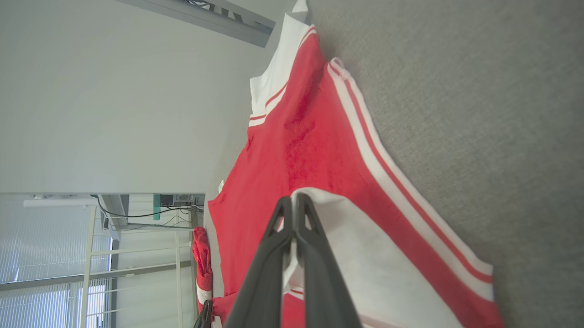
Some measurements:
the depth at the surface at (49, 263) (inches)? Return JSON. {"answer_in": 74.6}
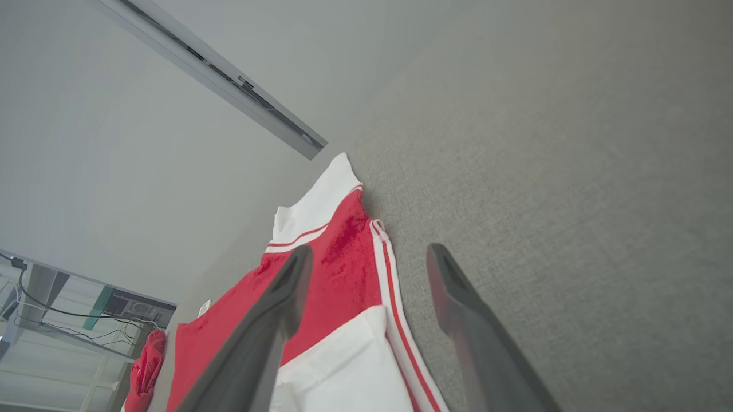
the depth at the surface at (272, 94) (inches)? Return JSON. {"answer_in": 24.9}
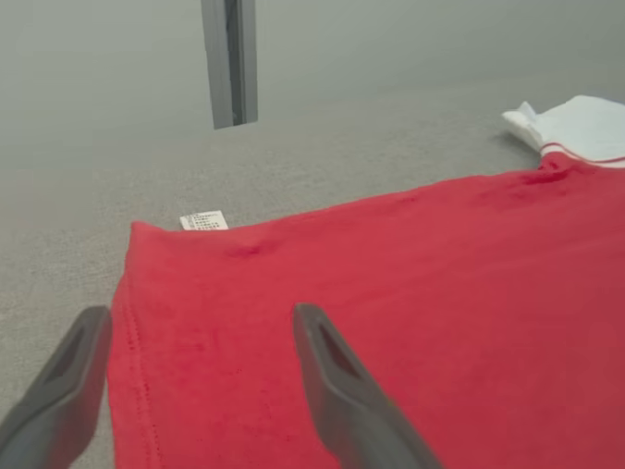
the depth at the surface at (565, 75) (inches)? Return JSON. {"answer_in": 19.4}
